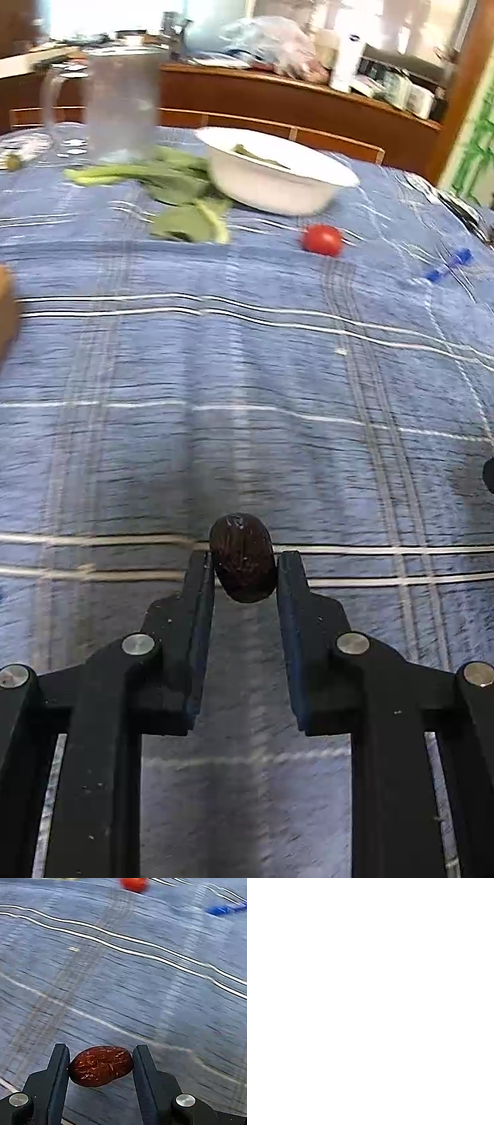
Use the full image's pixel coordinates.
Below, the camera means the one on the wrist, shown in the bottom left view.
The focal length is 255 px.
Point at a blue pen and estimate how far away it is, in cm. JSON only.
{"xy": [245, 906], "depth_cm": 24.8}
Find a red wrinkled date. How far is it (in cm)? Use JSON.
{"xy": [101, 1065], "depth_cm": 11.3}
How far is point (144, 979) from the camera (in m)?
0.19
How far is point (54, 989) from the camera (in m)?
0.19
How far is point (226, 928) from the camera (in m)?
0.22
